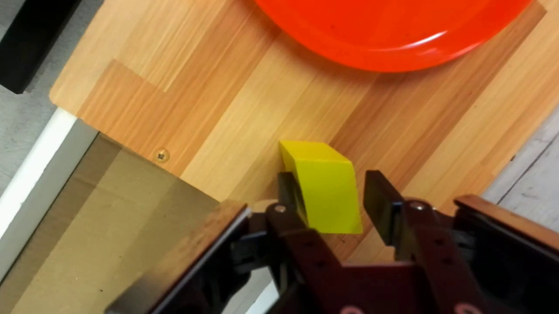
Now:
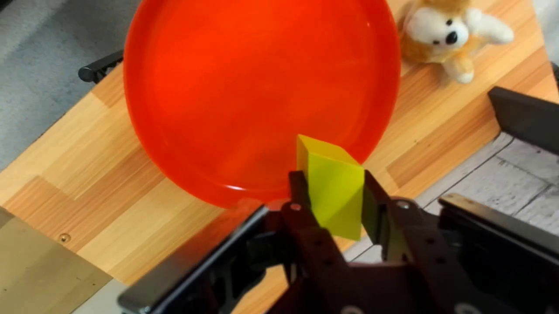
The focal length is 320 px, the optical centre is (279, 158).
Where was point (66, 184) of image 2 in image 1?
[150, 68]
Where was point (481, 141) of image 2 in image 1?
out of view
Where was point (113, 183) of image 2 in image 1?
[211, 57]
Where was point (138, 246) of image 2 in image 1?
[257, 156]
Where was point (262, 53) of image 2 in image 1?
out of view
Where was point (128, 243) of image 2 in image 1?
[244, 152]
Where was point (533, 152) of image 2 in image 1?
out of view
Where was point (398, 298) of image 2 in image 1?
on the gripper
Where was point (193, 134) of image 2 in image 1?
out of view
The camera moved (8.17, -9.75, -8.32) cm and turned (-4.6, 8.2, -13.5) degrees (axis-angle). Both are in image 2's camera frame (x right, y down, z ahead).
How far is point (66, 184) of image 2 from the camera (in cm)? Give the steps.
In image 1: (150, 68)
Lens distortion: small
With the camera's turn undone = (150, 68) rotated by (4.6, -8.2, 13.5) degrees = (120, -4)
Disparity in y = -4 - 184 = -188 px
Pixels from centre = -4 - 158 = -162 px
Depth = (focal length · move down - pixels from centre · move ahead) / disparity = (320 · (-9.75) - (-162) · (-8.32)) / (-188) = (-3120 - 1347.84) / (-188) = -4467.84 / (-188) = 23.8 cm
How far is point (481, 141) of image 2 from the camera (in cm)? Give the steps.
In image 1: out of view, so can't triangulate
Depth ≈ 29.3 cm
